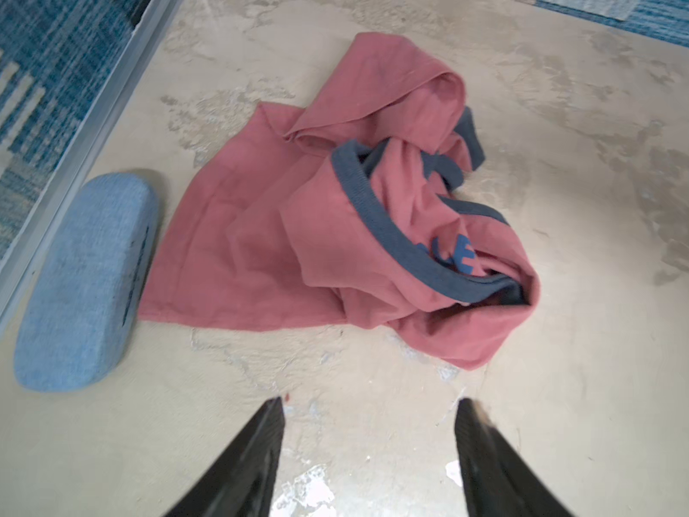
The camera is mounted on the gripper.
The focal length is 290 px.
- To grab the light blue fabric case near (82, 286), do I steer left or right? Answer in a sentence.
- The light blue fabric case near (82, 286) is positioned to the gripper's left.
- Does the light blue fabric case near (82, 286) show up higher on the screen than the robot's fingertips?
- Yes.
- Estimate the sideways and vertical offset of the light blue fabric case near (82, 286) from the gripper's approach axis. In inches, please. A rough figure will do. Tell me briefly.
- Move the gripper 8 in left and 1 in down.
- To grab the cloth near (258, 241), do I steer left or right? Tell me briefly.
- The cloth near (258, 241) is positioned to the gripper's left.
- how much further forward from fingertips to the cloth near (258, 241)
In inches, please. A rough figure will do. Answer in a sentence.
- Measured along the approach axis, the fingertips are short of the cloth near (258, 241) by 6 in.
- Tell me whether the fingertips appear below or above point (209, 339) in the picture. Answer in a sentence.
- The fingertips appear below point (209, 339) in the picture.
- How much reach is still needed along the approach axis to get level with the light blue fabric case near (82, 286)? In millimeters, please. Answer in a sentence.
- The along-axis distance from the fingertips to the light blue fabric case near (82, 286) works out to 118 mm.
